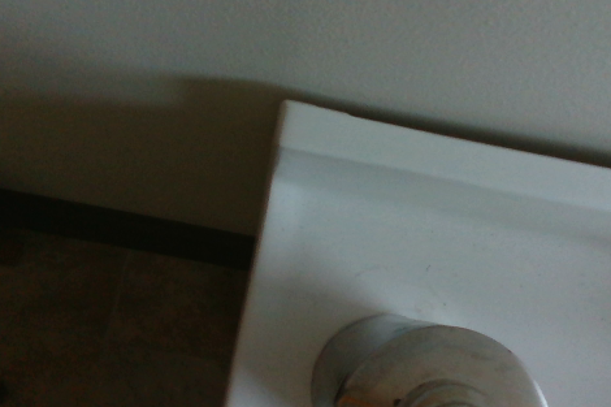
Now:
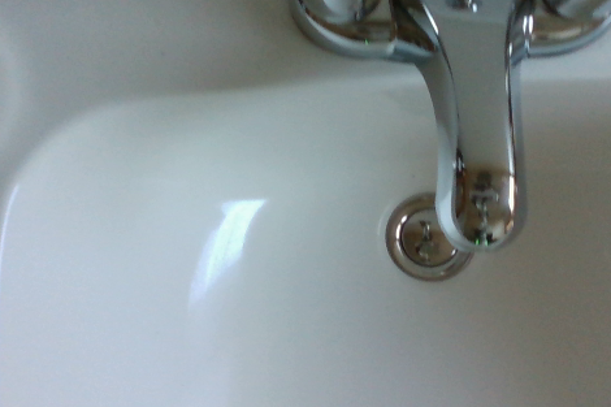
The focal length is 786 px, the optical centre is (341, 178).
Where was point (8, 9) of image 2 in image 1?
[480, 320]
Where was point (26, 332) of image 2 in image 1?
out of view
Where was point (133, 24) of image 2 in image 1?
[595, 361]
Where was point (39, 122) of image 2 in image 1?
out of view
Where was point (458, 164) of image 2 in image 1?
out of view
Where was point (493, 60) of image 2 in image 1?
out of view
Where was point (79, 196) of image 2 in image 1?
out of view
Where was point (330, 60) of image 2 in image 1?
out of view
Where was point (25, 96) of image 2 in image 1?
out of view
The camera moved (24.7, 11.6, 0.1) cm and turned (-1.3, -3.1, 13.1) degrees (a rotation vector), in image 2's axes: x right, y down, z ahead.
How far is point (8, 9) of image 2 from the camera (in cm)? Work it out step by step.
Same point in image 1: (480, 320)
Lens distortion: small
Corrected for the turn = (480, 320) rotated by (1.3, 3.1, -13.1) degrees = (550, 263)
Shift in x = 550 - 8 = 542 px
Pixels from centre = 550 - 341 = 209 px
Depth = (focal length * move right - pixels from centre * move ahead) / shift = (786 * 24.7 - 209 * 0.1) / 542 = (19414.2 - 20.9) / 542 = 19393.3 / 542 = 35.8 cm
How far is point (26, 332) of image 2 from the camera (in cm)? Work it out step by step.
Same point in image 1: out of view, so can't triangulate
Depth: about 34.9 cm
